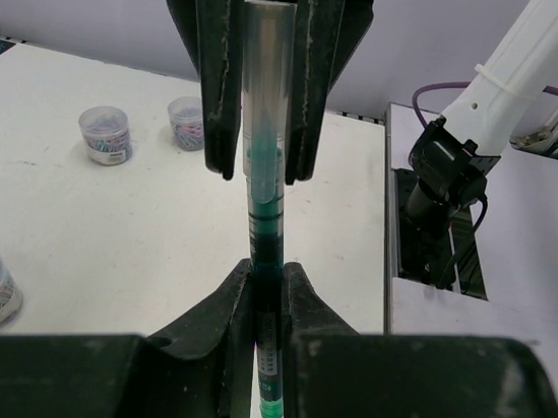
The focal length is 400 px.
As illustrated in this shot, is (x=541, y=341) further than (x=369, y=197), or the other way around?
(x=369, y=197)

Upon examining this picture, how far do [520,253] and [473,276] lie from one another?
10.0cm

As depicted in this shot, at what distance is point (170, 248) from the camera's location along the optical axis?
1.503 feet

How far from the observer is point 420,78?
70.6 centimetres

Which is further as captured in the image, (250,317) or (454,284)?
(454,284)

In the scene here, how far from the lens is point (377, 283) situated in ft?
1.52

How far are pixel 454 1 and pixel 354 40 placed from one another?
2.031 feet

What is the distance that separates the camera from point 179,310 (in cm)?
40.5

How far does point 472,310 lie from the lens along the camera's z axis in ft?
1.50

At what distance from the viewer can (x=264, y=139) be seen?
98mm

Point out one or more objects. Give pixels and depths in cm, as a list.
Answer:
- green pen (263, 233): 11.2 cm

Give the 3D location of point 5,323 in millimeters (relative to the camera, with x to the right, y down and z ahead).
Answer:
(-256, 107, 370)

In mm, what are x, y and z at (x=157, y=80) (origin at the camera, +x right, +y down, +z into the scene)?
(-209, -220, 695)

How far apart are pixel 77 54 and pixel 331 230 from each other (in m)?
0.61

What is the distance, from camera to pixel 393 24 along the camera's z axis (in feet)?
2.14

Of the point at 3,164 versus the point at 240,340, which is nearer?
the point at 240,340

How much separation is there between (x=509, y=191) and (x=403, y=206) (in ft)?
0.72

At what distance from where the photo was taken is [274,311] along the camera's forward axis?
0.13 metres
